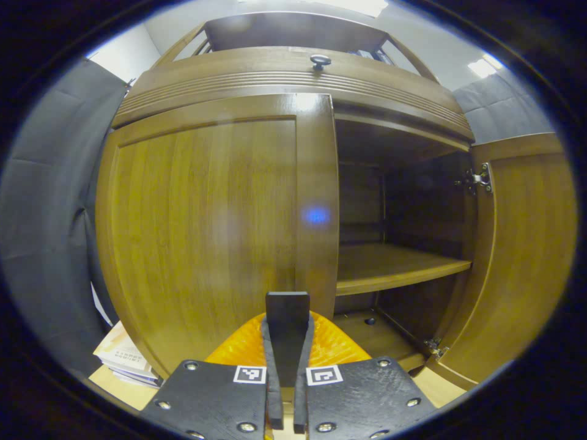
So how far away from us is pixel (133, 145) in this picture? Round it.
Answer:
The depth of pixel (133, 145) is 6 inches.
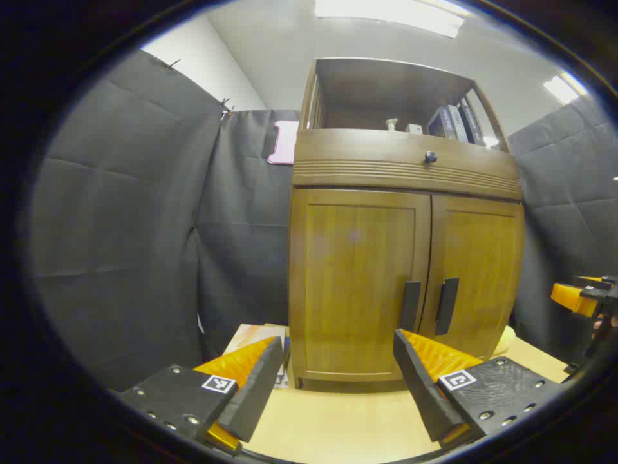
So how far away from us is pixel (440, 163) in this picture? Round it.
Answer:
The depth of pixel (440, 163) is 14 inches.
